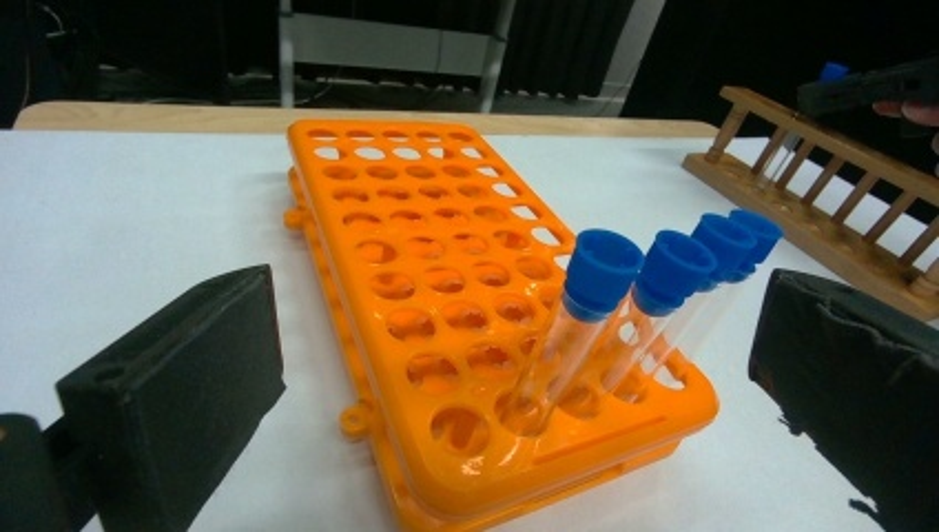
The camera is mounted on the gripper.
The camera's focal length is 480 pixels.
Of the orange plastic many-holed tube rack at x=441, y=247 and the blue cap at x=605, y=264, the one with the larger depth is the orange plastic many-holed tube rack.
The real width of the blue cap at x=605, y=264 is roughly 14 millimetres.
